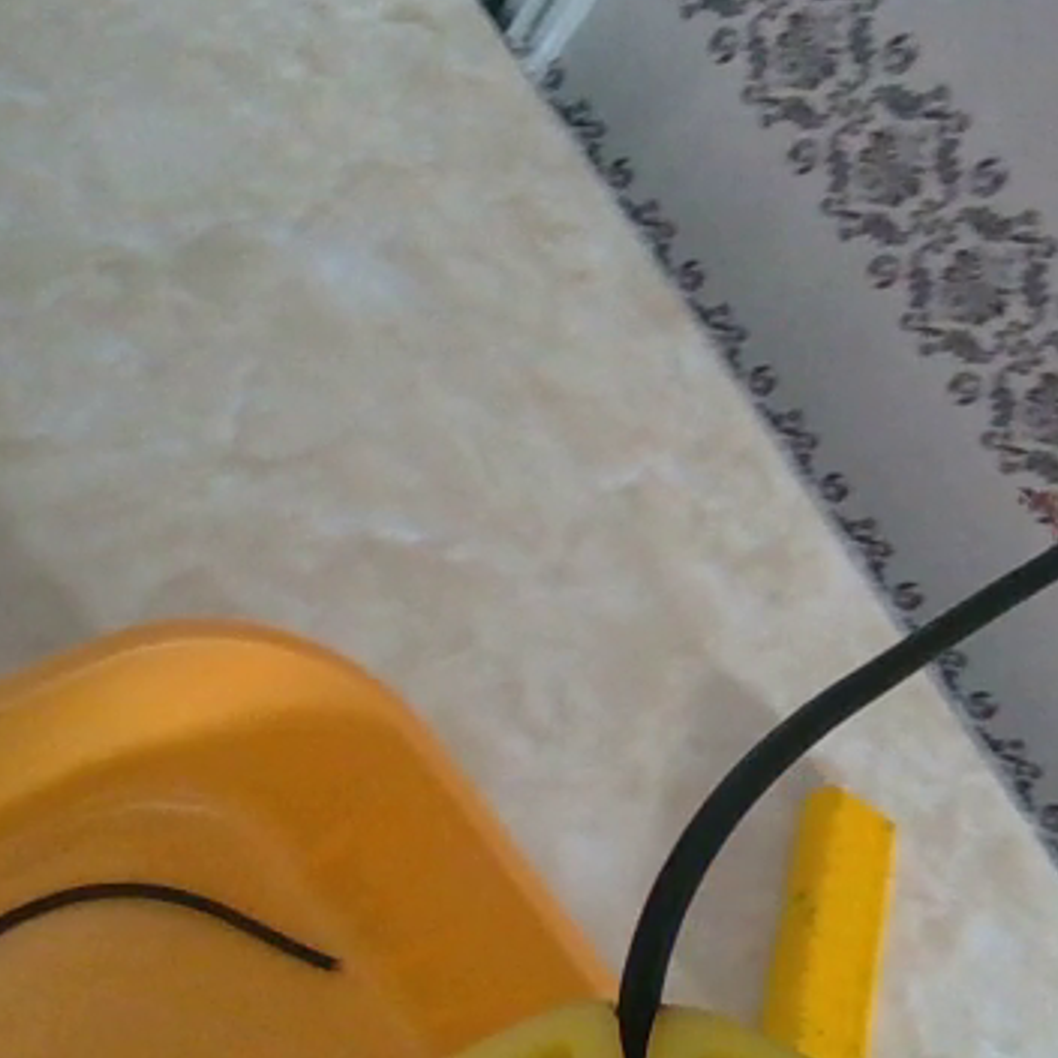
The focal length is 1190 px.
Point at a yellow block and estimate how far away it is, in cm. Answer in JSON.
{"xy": [819, 993], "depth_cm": 33.9}
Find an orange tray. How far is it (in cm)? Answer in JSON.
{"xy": [226, 764], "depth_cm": 26.4}
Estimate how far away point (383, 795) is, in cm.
25.0
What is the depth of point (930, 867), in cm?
41.1
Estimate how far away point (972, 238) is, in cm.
46.2
